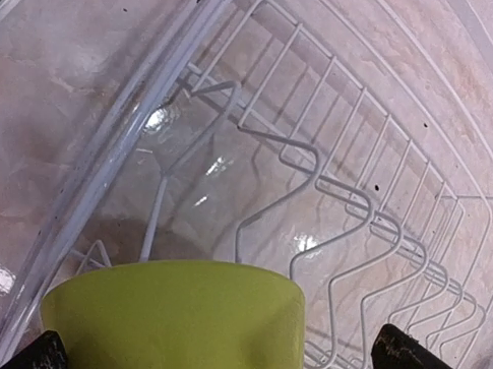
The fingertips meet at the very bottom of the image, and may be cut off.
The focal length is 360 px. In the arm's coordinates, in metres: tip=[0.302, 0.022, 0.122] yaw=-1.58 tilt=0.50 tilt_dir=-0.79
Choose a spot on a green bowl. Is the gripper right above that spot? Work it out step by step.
Green bowl: pixel (169, 339)
Where the gripper would land: (218, 352)
Error right in the picture ≈ -0.016 m
Error up in the picture ≈ 0.012 m
Picture right, in the arm's axes = (cos(yaw), sin(yaw)) = (cos(-1.58), sin(-1.58)) = (-0.009, -1.000)
Picture up, in the arm's axes = (-sin(yaw), cos(yaw)) = (1.000, -0.009)
Move = error right × picture right + error up × picture up = -0.016 × (-0.009, -1.000) + 0.012 × (1.000, -0.009) = (0.012, 0.016) m
Target = tip + move = (0.302, 0.022) + (0.012, 0.016) = (0.314, 0.038) m
Distance to move = √(0.012² + 0.016²) = 0.02000 m
Lined up (within 0.02 m)? 0.02000 ≥ 0.02, so no
